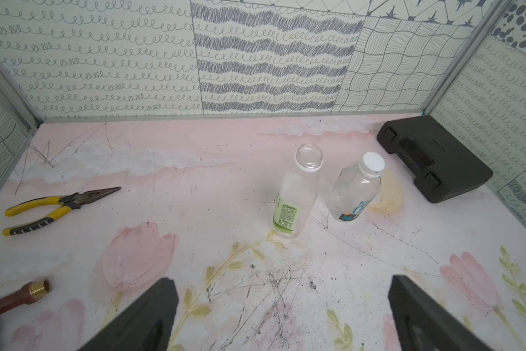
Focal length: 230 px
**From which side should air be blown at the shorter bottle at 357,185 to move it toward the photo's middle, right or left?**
Right.

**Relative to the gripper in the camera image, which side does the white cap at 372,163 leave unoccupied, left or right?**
Left.

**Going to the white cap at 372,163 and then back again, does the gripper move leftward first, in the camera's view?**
No.

